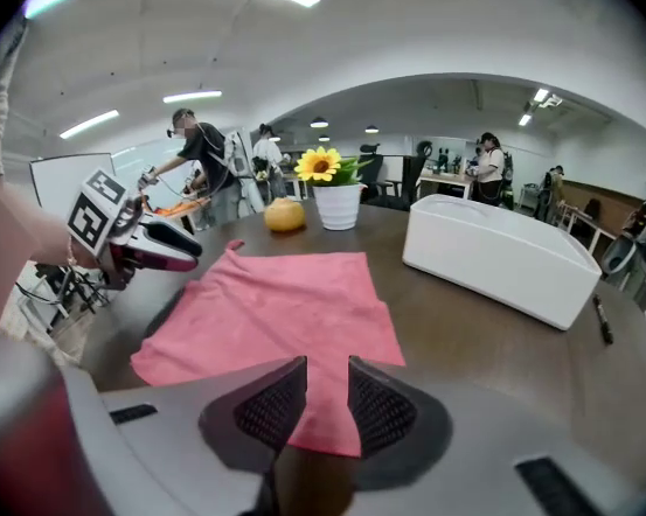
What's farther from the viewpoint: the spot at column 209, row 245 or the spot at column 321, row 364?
Seen from the camera, of the spot at column 209, row 245 and the spot at column 321, row 364 the further one is the spot at column 209, row 245.
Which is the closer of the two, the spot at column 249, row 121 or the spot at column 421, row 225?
For the spot at column 249, row 121 versus the spot at column 421, row 225, closer to the camera is the spot at column 421, row 225.
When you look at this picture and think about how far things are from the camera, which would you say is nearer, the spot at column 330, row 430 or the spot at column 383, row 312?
Between the spot at column 330, row 430 and the spot at column 383, row 312, the one more in the foreground is the spot at column 330, row 430.
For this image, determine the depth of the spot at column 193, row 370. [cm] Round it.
Measured from the camera, the spot at column 193, row 370 is 13cm away.
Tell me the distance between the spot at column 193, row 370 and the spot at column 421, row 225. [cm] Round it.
The spot at column 421, row 225 lies at a distance from the spot at column 193, row 370 of about 31cm.
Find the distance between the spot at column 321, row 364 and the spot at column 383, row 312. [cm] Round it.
The 3D distance between the spot at column 321, row 364 and the spot at column 383, row 312 comes to 9cm.
